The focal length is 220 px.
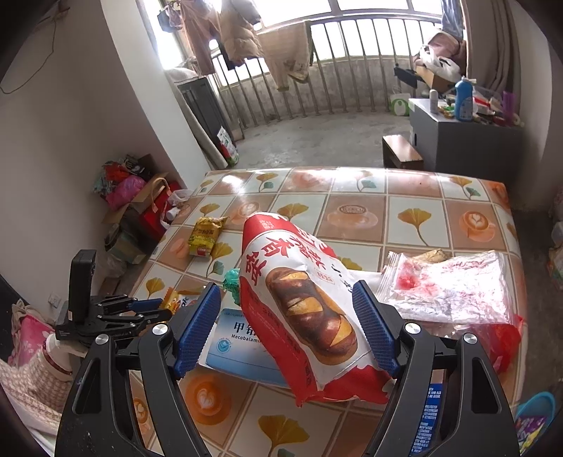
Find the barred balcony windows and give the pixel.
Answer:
(352, 46)

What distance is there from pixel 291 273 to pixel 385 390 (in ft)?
0.282

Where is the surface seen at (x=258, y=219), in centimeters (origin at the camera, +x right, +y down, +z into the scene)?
(-2.4, -1.0, 16.7)

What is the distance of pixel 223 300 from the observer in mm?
280

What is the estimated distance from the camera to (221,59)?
1.632 m

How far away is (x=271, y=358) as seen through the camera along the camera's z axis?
0.173 meters

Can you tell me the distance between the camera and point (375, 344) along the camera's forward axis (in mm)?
79

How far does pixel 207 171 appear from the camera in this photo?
1370 mm

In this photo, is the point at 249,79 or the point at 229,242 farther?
the point at 249,79

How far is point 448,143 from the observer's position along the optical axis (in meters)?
0.643

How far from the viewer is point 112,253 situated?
39.98 inches

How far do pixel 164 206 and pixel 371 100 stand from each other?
1.983 m

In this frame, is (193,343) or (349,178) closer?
(193,343)

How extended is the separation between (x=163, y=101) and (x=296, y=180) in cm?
114.8

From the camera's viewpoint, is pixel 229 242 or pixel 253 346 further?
pixel 229 242

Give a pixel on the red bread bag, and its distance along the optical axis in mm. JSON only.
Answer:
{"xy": [306, 309], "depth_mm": 108}

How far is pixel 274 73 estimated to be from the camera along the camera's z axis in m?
1.630

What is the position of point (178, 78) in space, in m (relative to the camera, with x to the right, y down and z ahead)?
(-1.027, -1.433, 1.440)

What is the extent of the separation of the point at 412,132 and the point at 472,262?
40.44 inches
